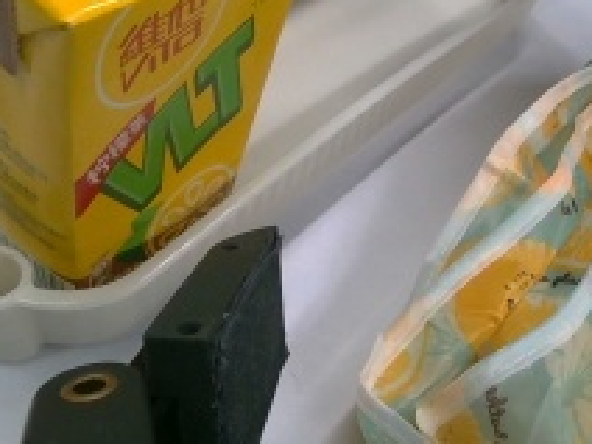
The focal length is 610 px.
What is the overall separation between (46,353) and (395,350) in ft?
0.322

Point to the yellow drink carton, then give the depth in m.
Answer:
(93,110), 0.123 m

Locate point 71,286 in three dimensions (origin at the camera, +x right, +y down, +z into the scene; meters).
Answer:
(-0.058, 0.017, 0.167)

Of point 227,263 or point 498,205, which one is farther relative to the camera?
point 498,205

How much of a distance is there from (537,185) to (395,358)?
8.0 centimetres

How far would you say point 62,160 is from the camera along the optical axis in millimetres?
129

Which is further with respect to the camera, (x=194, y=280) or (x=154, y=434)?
(x=194, y=280)

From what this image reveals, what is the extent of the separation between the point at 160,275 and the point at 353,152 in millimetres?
111

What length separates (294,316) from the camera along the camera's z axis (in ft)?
0.670

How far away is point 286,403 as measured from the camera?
187 mm

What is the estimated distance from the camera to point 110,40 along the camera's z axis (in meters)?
0.112

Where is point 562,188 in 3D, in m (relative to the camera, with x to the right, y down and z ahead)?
(0.086, -0.011, 0.188)

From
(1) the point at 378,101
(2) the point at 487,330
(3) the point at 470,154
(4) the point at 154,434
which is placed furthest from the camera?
(3) the point at 470,154

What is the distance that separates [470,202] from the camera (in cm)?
19.4

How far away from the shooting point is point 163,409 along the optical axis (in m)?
0.072

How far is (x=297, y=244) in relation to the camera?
22.1 centimetres

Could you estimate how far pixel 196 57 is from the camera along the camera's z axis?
0.464 ft
